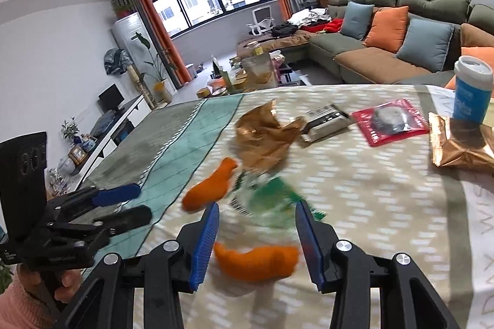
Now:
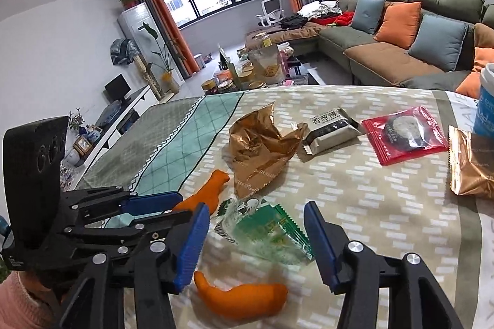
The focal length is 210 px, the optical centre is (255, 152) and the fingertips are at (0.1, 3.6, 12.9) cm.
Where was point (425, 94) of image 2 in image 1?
[407, 88]
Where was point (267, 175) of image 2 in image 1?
[272, 159]
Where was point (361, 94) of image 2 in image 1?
[350, 91]
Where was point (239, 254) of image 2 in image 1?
[253, 226]
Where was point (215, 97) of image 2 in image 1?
[217, 99]
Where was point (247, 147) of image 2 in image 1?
[252, 138]
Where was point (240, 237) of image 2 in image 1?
[253, 209]
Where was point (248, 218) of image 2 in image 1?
[259, 192]
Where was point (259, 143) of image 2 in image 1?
[263, 134]
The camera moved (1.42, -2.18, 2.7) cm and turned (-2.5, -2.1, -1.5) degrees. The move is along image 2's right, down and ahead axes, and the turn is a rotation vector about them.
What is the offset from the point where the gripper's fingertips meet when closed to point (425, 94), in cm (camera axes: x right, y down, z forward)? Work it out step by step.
Same point in image 1: (407, 88)
Lens distortion: noticeable, but triangulation still works here
With the camera's turn undone = (407, 88) rotated by (2.5, 2.1, 1.5) degrees = (423, 80)
Parallax in y = 80 - 94 = -14 px
Pixels from centre = 80 - 152 = -72 px
Depth = (focal length * move down - pixels from centre * move ahead) / parallax = (210 * (-2.18) - (-72) * 2.7) / (-14) = (-457.8 - (-194.4)) / (-14) = -263.4 / (-14) = 18.8 cm
Right of the camera ~ 21.0 cm
Down from the camera ~ -7.3 cm
From the fingertips = (right, down, depth) - fingertips = (21.0, -7.3, 18.8) - (0.1, 3.6, 12.9) = (20.9, -10.9, 5.9) cm
If I closed now, would that point be between the fingertips? no
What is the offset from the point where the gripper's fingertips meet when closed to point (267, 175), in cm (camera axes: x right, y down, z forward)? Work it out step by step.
Same point in image 1: (272, 159)
Lens distortion: small
With the camera's turn undone = (272, 159) rotated by (2.5, 2.1, 1.5) degrees = (280, 150)
Parallax in y = 150 - 175 = -25 px
Pixels from centre = 150 - 152 = -2 px
Depth = (focal length * move down - pixels from centre * move ahead) / parallax = (210 * (-2.18) - (-2) * 2.7) / (-25) = (-457.8 - (-5.4)) / (-25) = -452.4 / (-25) = 18.1 cm
Right of the camera = (x - centre x) * depth / focal length = (267 - 255) * 18.1 / 210 = 1.0 cm
Down from the camera = (y - centre y) * depth / focal length = (175 - 152) * 18.1 / 210 = 2.0 cm
From the fingertips = (right, down, depth) - fingertips = (1.0, 2.0, 18.1) - (0.1, 3.6, 12.9) = (0.9, -1.6, 5.2) cm
If I closed now, would that point be between the fingertips? no
